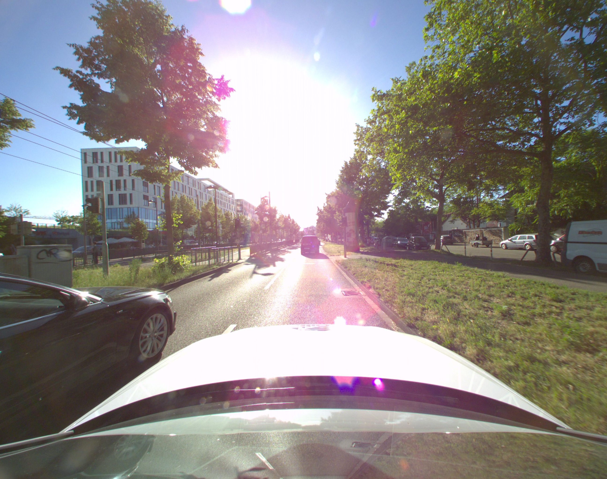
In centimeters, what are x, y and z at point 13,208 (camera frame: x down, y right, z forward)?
(-712, -7042, 5440)

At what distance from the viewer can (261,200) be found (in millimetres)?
25987

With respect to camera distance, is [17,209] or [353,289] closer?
[353,289]

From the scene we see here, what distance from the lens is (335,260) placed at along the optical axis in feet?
49.5

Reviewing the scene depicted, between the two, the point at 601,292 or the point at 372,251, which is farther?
the point at 372,251

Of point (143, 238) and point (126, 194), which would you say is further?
point (126, 194)

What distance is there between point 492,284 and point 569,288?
131 centimetres

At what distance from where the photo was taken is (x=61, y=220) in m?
65.7

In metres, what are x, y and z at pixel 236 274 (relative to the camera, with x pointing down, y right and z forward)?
(1.64, -3.22, 10.28)

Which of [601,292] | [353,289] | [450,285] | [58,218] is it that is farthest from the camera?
[58,218]

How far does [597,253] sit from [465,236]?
32884mm

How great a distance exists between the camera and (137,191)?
55618mm

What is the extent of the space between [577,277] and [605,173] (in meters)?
20.2

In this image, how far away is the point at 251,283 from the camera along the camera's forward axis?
8.20 meters

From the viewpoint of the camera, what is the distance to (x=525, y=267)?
916 cm

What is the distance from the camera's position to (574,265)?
794 cm

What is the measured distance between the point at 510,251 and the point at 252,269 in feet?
71.1

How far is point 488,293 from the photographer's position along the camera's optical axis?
498cm

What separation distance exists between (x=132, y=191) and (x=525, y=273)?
70691mm

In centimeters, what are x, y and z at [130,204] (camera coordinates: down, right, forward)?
(-825, -4373, 5602)

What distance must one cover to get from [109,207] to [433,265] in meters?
71.4

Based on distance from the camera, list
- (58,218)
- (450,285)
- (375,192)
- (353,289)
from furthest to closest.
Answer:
1. (58,218)
2. (375,192)
3. (353,289)
4. (450,285)

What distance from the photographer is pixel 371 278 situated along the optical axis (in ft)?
25.1
